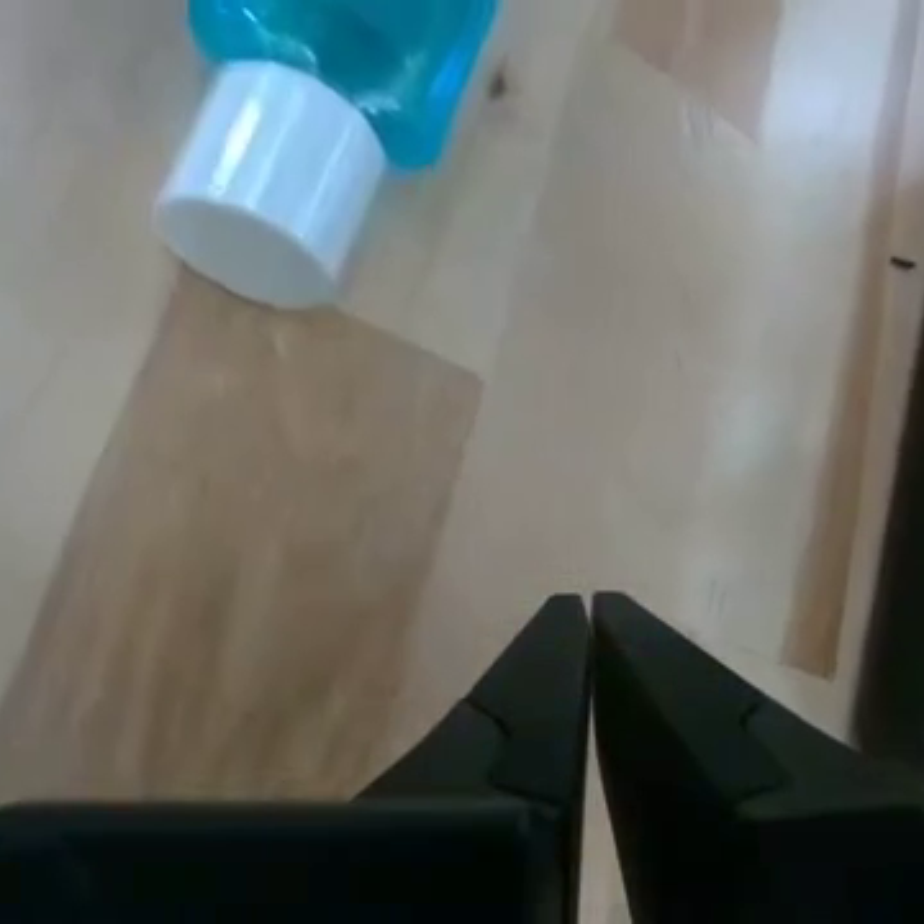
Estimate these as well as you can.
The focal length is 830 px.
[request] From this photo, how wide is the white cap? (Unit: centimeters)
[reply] 2.2 cm.
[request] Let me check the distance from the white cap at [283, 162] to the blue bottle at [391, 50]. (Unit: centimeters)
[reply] 2.2 cm.
